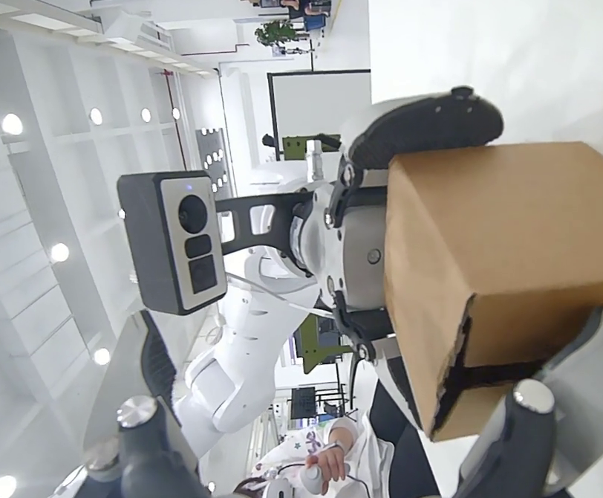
Q1. need distance pixel (192, 222) to pixel (486, 160)
Answer in meters.
A1. 0.14 m.

Q2. need distance pixel (44, 228) to pixel (2, 329)
Answer in meters.
A2. 1.31 m.

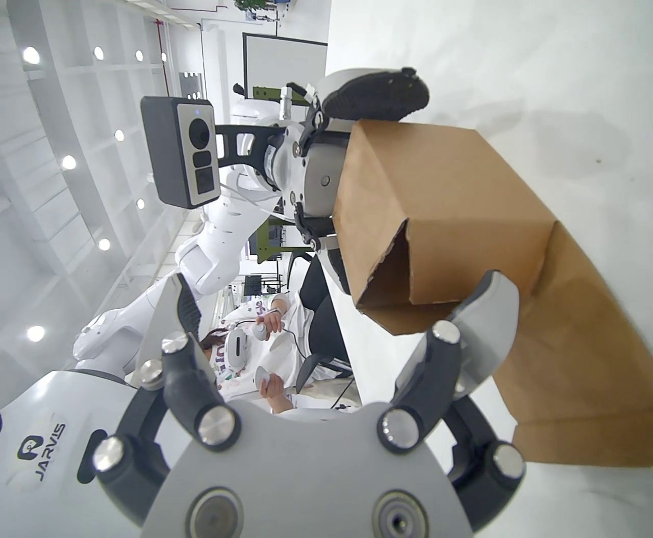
Q3. need distance pixel (265, 280) to pixel (329, 216)
Answer in meters.
A3. 5.29 m.

Q4. need distance pixel (84, 230) to pixel (258, 144)
Answer in meters.
A4. 5.50 m.

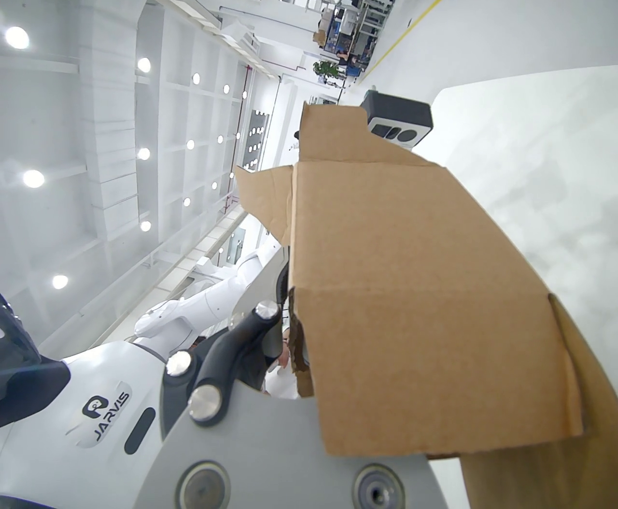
Q5. need distance pixel (411, 402) to pixel (87, 119)
Answer in meters.
A5. 5.19 m.

Q6. need distance pixel (525, 184) to pixel (83, 294)
Answer in meters.
A6. 5.69 m.

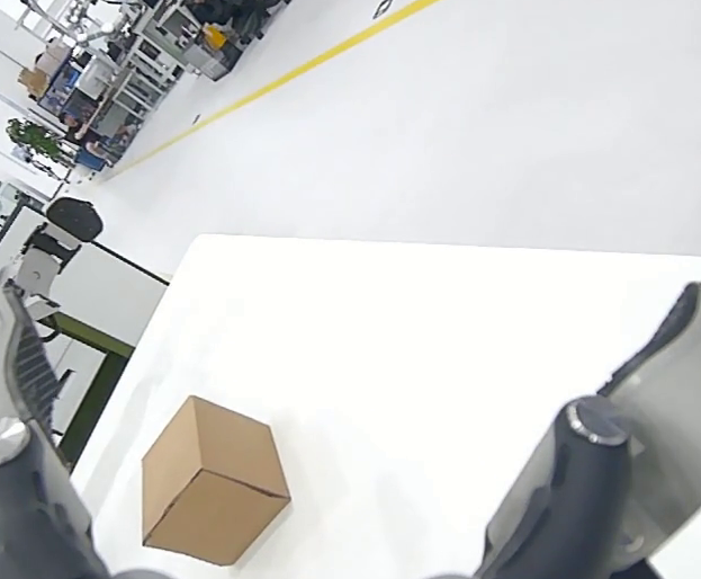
Q7. need distance pixel (88, 95) to pixel (75, 114)
Answer in meters.
A7. 0.22 m.

Q8. need distance pixel (467, 357) to pixel (194, 442)
Answer in meters.
A8. 0.21 m.

